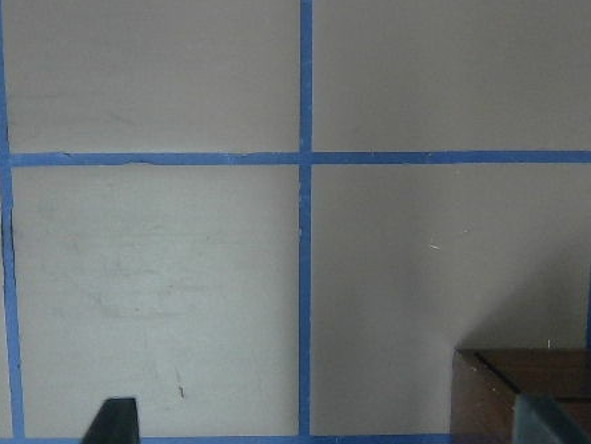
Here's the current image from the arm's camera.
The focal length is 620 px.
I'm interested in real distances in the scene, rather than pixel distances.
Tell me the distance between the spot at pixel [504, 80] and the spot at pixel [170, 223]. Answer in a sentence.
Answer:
I'd say 291 millimeters.
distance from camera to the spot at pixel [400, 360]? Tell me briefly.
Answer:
514 millimeters, roughly.
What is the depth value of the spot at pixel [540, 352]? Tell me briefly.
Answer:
510 millimeters.
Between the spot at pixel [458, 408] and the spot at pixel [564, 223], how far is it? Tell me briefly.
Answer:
Around 174 millimeters.
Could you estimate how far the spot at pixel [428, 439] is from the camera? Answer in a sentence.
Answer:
The spot at pixel [428, 439] sits about 522 millimeters away.
